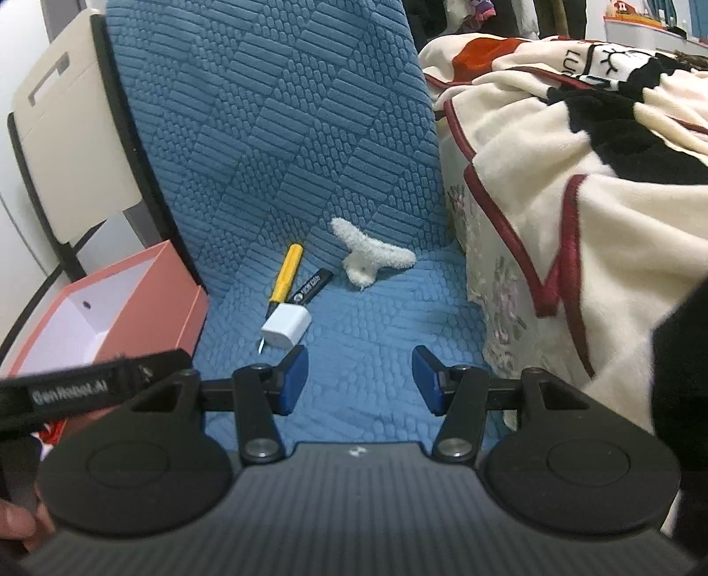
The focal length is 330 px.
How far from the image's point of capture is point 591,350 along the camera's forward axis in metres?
0.117

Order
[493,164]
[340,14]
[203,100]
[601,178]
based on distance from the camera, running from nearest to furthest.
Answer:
[601,178]
[493,164]
[340,14]
[203,100]

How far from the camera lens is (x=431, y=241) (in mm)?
386

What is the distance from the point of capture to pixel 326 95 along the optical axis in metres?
0.294

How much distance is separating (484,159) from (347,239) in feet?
0.571

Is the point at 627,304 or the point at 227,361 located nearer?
the point at 627,304

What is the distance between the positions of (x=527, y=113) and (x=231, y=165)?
1.011 feet

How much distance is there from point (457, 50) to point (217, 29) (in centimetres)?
31.0

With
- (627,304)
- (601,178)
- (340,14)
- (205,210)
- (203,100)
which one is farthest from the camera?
(205,210)

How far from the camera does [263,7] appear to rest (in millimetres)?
233

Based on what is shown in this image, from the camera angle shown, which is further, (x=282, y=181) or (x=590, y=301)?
(x=282, y=181)

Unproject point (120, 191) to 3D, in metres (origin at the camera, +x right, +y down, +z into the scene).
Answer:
(-0.337, -0.122, 0.350)

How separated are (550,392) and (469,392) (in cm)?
2.5

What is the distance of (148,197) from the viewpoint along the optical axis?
343 millimetres

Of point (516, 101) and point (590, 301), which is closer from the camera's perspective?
point (590, 301)

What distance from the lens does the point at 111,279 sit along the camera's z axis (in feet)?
1.238

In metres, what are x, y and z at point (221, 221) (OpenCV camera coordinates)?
(-0.172, -0.071, 0.371)

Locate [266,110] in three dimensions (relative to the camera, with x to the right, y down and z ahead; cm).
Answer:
(-9.9, -17.8, 29.9)

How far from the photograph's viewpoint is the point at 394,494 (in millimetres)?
45

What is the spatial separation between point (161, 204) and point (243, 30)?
0.235 m

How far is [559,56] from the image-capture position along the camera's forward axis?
22.7 centimetres

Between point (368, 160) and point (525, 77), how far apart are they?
187mm

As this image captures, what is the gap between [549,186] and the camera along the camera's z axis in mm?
165
